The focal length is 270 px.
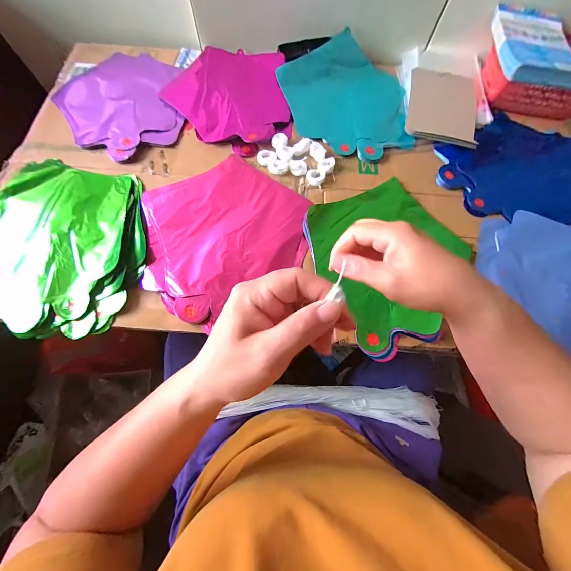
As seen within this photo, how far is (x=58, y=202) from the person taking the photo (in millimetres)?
402

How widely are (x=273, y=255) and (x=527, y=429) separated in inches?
13.08

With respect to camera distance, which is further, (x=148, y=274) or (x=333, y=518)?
(x=148, y=274)

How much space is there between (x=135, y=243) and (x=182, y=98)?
1.019 ft

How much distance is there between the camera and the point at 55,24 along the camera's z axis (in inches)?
27.16

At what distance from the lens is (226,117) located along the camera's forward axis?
48.1cm

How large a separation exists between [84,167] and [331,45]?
1.677 feet

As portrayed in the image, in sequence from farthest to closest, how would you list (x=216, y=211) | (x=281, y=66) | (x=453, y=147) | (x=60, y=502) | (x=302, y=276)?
(x=281, y=66), (x=453, y=147), (x=216, y=211), (x=60, y=502), (x=302, y=276)

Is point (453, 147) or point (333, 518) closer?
point (333, 518)

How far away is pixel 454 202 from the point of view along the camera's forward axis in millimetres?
429

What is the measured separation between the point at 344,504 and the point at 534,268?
0.426 metres

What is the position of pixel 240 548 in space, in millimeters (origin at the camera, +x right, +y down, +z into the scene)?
(-28, 162, 164)

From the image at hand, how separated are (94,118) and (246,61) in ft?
0.995

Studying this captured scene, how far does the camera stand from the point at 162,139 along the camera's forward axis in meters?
0.462

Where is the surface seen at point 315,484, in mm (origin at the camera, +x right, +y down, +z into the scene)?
(24, 159, 213)

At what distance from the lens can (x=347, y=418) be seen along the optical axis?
46.3 centimetres

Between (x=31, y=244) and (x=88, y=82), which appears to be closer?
(x=31, y=244)

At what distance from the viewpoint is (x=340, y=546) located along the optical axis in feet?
0.563

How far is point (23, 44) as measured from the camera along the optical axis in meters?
0.663

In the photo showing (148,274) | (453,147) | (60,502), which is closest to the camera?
(60,502)

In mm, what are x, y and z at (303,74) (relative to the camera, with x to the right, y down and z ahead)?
(34, -399, 506)

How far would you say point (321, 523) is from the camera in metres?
0.182

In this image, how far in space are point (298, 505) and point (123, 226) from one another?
1.319ft
